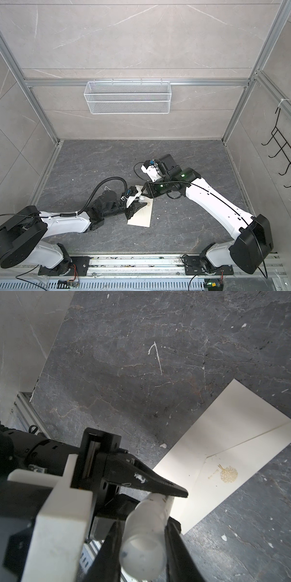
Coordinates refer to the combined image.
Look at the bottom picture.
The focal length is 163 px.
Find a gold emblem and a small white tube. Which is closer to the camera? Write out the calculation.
Gold emblem: pixel (228, 474), depth ≈ 24.3 cm
Small white tube: pixel (145, 533), depth ≈ 7.9 cm
Depths: 7.9 < 24.3
Answer: small white tube
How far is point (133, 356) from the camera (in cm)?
35.1
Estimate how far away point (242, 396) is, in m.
0.242
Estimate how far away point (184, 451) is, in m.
0.279
